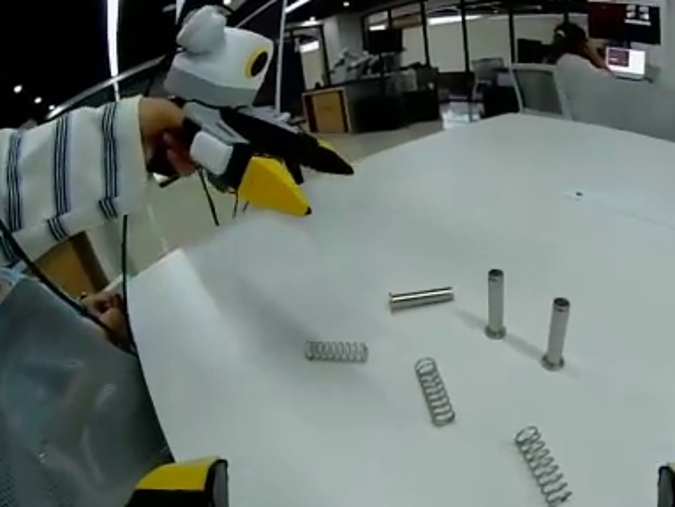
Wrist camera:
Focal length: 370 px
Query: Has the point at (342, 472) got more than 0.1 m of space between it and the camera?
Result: yep
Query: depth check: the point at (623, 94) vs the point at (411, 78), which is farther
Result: the point at (411, 78)
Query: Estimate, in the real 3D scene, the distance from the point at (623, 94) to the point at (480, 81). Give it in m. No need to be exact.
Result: roughly 4.1 m
